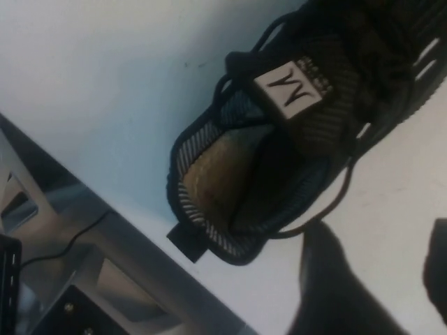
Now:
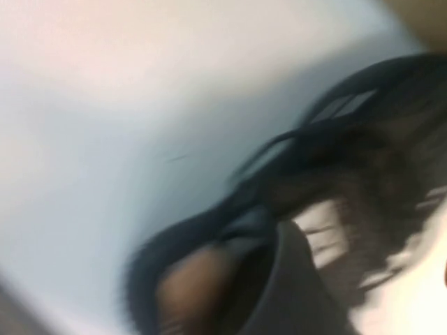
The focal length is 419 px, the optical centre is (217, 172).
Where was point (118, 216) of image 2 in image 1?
[155, 120]
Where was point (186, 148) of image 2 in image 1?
[202, 51]
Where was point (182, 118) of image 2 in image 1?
[194, 25]
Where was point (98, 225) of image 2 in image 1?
[141, 129]
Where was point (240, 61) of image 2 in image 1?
out of view
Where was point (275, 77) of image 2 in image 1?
out of view
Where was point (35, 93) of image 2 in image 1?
[75, 27]
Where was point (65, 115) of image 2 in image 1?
[100, 41]
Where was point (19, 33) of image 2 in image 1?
out of view
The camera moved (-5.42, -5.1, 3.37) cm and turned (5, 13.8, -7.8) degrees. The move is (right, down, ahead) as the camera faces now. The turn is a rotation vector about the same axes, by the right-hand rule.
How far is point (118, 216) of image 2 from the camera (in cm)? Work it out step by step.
Same point in image 1: (155, 120)
Lens distortion: small
With the camera's turn undone = (155, 120) rotated by (-5, -13.8, 7.8) degrees = (53, 139)
Parallax in y = 139 - 216 = -77 px
Pixels from centre = 139 - 172 = -33 px
Depth = (focal length · move down - pixels from centre · move ahead) / parallax = (419 · (-5.1) - (-33) · 3.37) / (-77) = (-2136.9 - (-111.21)) / (-77) = -2025.69 / (-77) = 26.3 cm
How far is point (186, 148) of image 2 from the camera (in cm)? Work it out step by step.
Same point in image 1: (202, 51)
Lens distortion: small
With the camera's turn undone = (202, 51) rotated by (-5, -13.8, 7.8) degrees = (114, 79)
Parallax in x = 114 - 186 = -72 px
Pixels from centre = 114 - 217 = -103 px
Depth = (focal length · move right - pixels from centre · move ahead) / parallax = (419 · (-5.42) - (-103) · 3.37) / (-72) = (-2270.98 - (-347.11)) / (-72) = -1923.87 / (-72) = 26.7 cm
